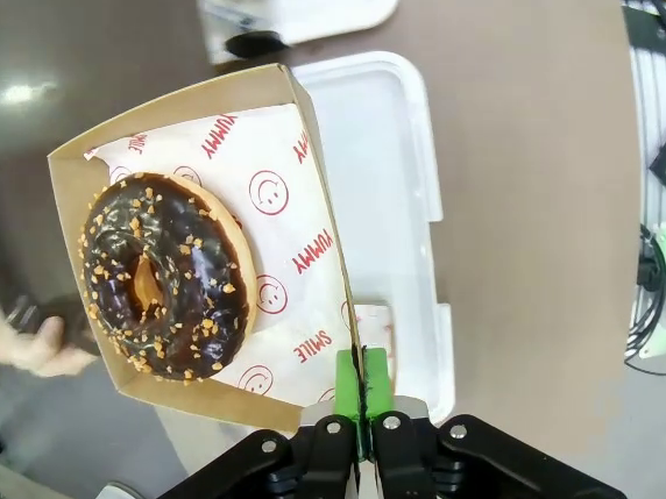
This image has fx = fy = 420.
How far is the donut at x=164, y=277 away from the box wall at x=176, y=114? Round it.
Best guess: 6 centimeters.
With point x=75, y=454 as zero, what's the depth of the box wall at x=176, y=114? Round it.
-219 centimeters, approximately.
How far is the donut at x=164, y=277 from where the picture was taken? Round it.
Depth: 15 centimeters.
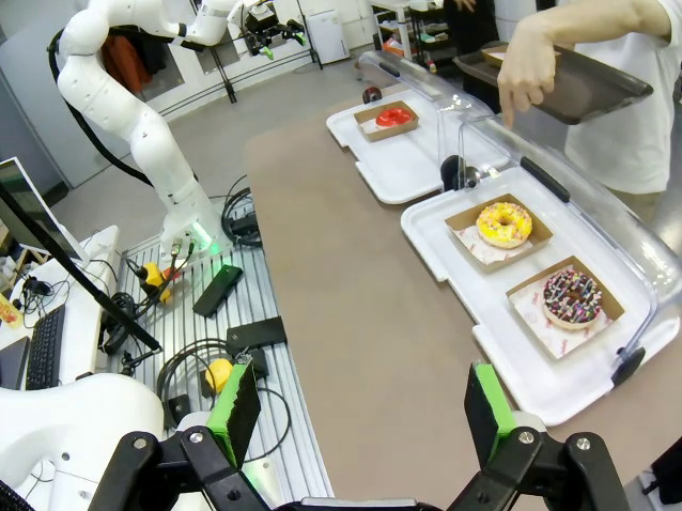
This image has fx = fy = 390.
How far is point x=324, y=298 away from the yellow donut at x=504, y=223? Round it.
Best guess: 34 centimeters.
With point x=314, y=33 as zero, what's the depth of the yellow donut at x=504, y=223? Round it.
-299 centimeters, approximately.
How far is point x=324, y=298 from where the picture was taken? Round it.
Depth: 65 centimeters.
